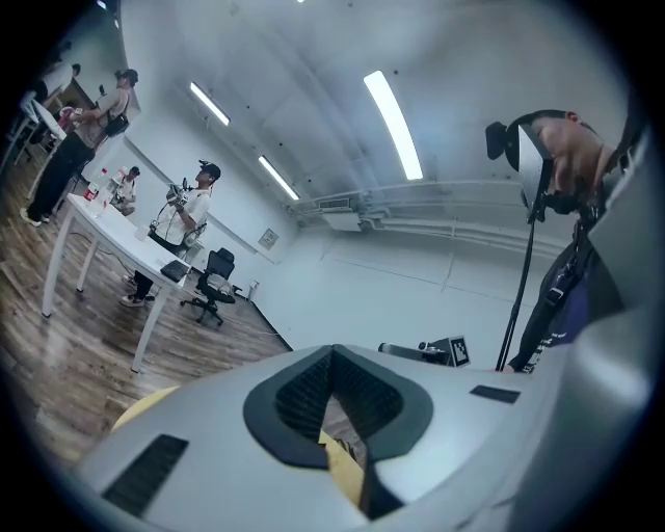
### need distance the spot at column 266, row 297 to the spot at column 444, row 230
Answer in metres.
5.21 m.

### Figure out the depth difference between the spot at column 312, row 184 and the closer spot at column 314, row 319
Answer in metres.
0.80 m.

### What depth would a depth sensor at the camera report for the spot at column 444, row 230 in metres?
2.32 m.

### How much distance separates the camera from the spot at column 247, row 312 in metres?
4.11 m.

### What is the distance between the camera and the spot at column 266, row 150 in metres?
3.30 m.

### Answer this for the image: the spot at column 266, row 297 closer to the camera than the spot at column 201, row 298? Reply YES or NO.
NO.

### Measure how far the spot at column 266, row 150 and the spot at column 201, row 298 are from each other. Answer in metres.
3.88 m.

### distance from the spot at column 314, row 319 to the spot at column 247, row 312 in metres?
2.14 m.

